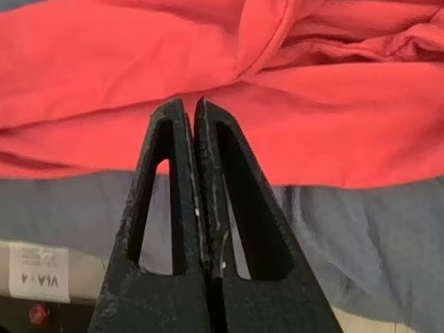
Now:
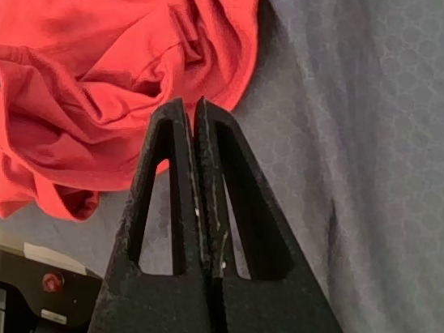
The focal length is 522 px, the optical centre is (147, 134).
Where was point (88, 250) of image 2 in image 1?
[94, 232]
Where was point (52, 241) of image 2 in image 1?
[63, 231]
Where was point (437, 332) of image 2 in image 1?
[346, 228]
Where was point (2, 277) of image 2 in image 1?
out of view
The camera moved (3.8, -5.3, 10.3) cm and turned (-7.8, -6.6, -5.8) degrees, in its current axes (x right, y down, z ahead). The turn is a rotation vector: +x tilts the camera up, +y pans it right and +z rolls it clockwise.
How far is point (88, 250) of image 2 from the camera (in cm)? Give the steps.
Match in image 1: (94, 232)
Lens distortion: small
With the camera's turn undone = (94, 232) rotated by (7.8, 6.6, 5.8) degrees = (149, 157)
Shift in y = 157 - 250 = -93 px
Pixels from centre = 157 - 134 = 23 px
Depth = (focal length * move down - pixels from centre * move ahead) / shift = (522 * (-5.3) - 23 * 10.3) / (-93) = (-2766.6 - 236.9) / (-93) = -3003.5 / (-93) = 32.3 cm
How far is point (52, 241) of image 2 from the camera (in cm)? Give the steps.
Match in image 1: (63, 231)
Lens distortion: small
With the camera's turn undone = (63, 231) rotated by (7.8, 6.6, 5.8) degrees = (119, 152)
Shift in y = 152 - 241 = -89 px
Pixels from centre = 152 - 134 = 18 px
Depth = (focal length * move down - pixels from centre * move ahead) / shift = (522 * (-5.3) - 18 * 10.3) / (-89) = (-2766.6 - 185.4) / (-89) = -2952 / (-89) = 33.2 cm
